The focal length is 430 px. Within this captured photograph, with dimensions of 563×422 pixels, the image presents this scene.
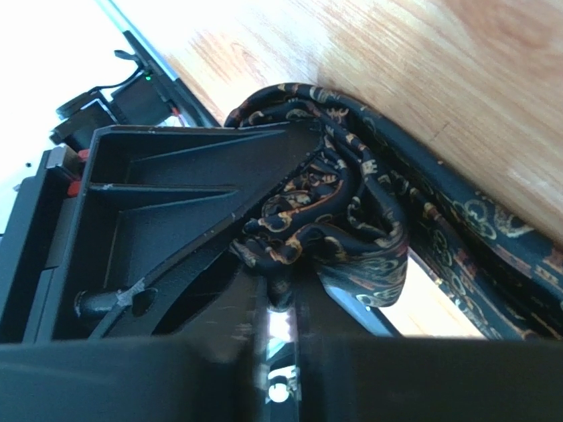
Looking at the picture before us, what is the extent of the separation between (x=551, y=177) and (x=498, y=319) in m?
0.042

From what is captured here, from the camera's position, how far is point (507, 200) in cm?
9.5

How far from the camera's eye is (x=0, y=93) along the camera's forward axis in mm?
728

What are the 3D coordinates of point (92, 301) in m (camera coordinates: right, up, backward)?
(-0.055, -0.026, -0.125)

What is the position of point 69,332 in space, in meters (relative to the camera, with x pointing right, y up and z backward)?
(-0.060, -0.034, -0.121)

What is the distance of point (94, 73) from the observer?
2.486 ft

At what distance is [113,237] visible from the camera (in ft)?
0.469

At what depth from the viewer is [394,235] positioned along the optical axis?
0.116 metres

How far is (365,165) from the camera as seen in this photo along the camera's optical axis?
0.127 metres

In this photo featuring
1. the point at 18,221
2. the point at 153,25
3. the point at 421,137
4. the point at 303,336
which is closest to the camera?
the point at 303,336

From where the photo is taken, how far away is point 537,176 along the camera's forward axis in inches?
3.24

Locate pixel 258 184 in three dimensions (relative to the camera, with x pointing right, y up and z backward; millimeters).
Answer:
(-7, 8, -138)

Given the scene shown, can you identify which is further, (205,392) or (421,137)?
(421,137)

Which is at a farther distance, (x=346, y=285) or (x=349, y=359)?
(x=346, y=285)

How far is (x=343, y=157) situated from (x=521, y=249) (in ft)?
0.193

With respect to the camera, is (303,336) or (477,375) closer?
(477,375)

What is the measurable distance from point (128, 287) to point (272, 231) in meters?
0.046

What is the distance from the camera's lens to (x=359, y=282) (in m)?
0.128

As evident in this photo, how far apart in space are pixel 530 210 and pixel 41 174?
147 mm

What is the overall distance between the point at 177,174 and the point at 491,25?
11.0 cm

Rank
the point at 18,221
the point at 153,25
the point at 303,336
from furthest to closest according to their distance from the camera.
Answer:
the point at 153,25
the point at 18,221
the point at 303,336

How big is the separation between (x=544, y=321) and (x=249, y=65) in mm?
160

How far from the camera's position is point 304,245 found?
118mm
